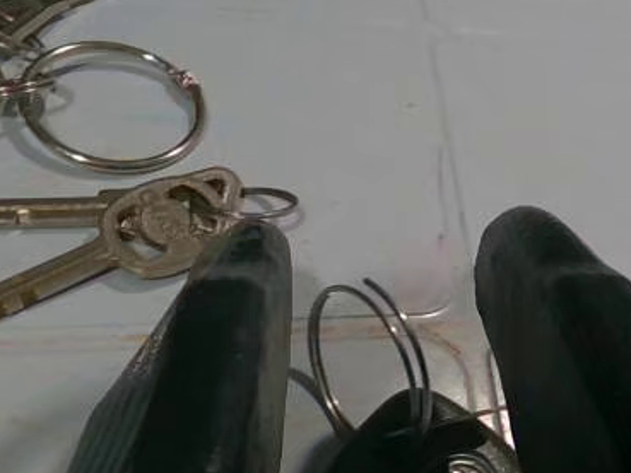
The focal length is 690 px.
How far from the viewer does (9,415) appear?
11.5cm

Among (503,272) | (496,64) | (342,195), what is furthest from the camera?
(496,64)

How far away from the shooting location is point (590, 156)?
194 millimetres

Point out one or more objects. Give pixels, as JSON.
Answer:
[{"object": "thin wire ring", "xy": [366, 349]}, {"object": "big ring", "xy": [110, 108]}]

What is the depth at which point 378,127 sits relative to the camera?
0.181m

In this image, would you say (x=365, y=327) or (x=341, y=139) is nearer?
(x=365, y=327)

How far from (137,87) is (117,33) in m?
0.023

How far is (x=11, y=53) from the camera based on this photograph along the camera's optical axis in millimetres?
166

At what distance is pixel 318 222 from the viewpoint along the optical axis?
0.154 m

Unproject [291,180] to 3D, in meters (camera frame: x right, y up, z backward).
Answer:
(-0.006, 0.013, -0.161)

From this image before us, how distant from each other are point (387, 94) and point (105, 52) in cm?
7.5

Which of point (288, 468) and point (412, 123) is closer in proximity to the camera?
point (288, 468)

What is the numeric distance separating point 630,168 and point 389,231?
8.4 centimetres

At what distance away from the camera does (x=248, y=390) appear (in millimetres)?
67

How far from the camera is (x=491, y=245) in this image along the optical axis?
0.348 feet

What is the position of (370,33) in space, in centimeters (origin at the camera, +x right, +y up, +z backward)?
(1.7, 6.2, -21.1)

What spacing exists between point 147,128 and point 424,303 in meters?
0.075

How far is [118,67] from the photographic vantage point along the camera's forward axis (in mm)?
174
